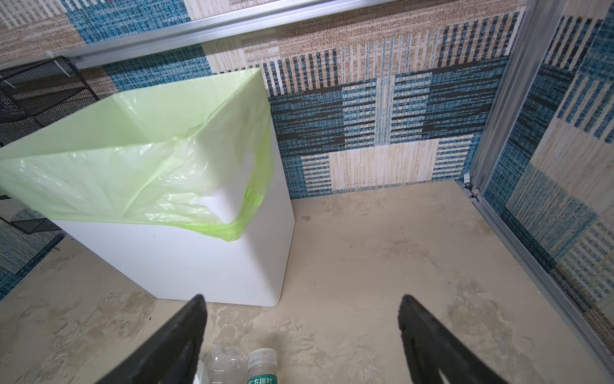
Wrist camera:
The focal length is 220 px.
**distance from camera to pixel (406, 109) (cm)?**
Close to 45.6 cm.

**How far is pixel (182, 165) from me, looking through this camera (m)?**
It's 0.190 m away.

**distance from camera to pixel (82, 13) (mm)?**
That's 371 mm.

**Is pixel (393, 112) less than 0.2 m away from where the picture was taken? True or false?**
False

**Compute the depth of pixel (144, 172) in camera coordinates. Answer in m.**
Estimated at 0.203 m.

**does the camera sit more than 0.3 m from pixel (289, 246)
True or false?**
True

